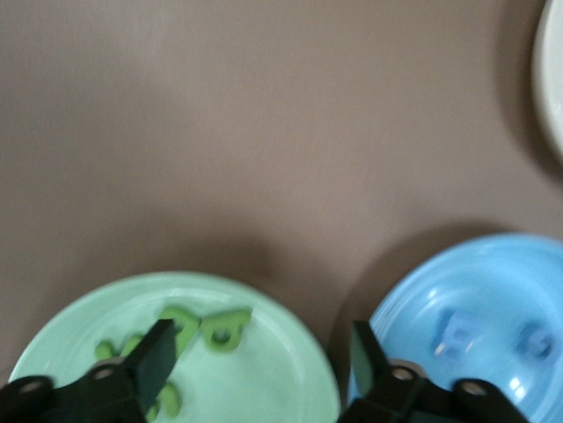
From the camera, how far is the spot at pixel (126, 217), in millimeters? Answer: 210 mm.
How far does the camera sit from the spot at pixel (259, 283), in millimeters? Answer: 223 mm.
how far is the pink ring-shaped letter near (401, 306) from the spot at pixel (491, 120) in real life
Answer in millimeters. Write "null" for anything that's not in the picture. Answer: null
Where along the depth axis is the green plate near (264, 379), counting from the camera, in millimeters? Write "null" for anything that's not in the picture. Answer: 224 mm.
